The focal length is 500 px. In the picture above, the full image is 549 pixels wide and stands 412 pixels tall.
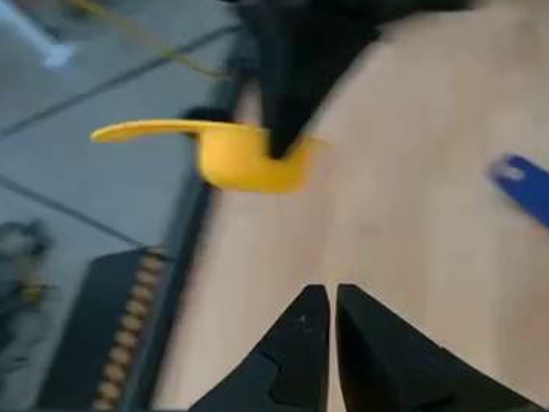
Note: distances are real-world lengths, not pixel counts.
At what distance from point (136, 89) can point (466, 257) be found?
2.986 m

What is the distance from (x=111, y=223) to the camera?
239.1cm

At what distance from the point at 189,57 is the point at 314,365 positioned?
9.765 feet

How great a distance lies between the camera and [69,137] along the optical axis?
128.79 inches

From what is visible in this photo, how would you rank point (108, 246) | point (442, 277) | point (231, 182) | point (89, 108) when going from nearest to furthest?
1. point (231, 182)
2. point (442, 277)
3. point (108, 246)
4. point (89, 108)

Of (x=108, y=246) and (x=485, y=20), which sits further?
(x=108, y=246)

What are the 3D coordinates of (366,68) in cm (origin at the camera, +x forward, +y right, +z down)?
(53.5, 9.9, -14.6)

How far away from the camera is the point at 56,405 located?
1.823 m

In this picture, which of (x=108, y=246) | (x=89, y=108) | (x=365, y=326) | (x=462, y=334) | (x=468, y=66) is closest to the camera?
(x=365, y=326)

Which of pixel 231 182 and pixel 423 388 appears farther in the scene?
pixel 231 182

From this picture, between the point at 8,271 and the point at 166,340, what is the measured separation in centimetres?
245.9

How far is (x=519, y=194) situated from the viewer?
1.132ft

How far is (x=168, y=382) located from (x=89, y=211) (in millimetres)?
2295

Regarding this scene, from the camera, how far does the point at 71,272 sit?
2.352m

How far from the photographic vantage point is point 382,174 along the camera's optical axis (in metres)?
0.441

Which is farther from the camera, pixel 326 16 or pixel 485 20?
pixel 485 20

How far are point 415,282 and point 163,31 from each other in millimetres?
3277

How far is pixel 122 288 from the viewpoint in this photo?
1985 millimetres

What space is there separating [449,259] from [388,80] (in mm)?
220

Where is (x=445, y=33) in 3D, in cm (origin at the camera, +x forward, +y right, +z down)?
(49.3, 16.9, -17.0)

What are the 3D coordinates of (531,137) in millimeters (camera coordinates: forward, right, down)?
(374, 196, -52)

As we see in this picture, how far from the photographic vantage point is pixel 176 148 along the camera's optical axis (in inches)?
94.96

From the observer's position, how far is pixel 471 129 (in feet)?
1.346
